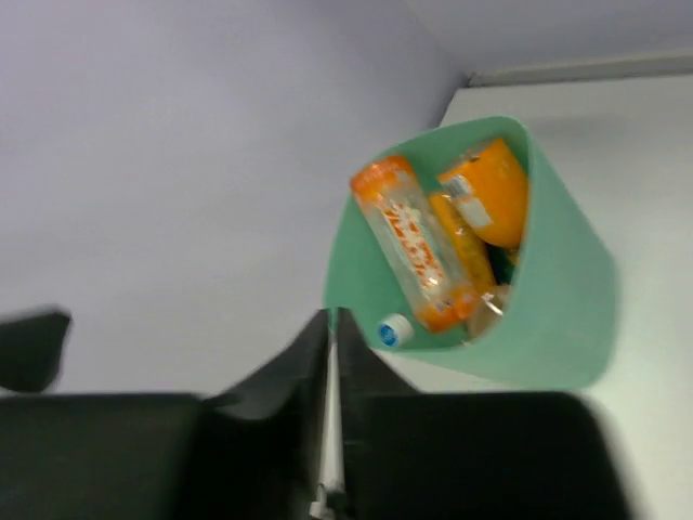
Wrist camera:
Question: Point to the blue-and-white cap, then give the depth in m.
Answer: (395, 328), 0.413 m

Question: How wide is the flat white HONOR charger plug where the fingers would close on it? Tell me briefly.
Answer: I can't find the flat white HONOR charger plug in this picture.

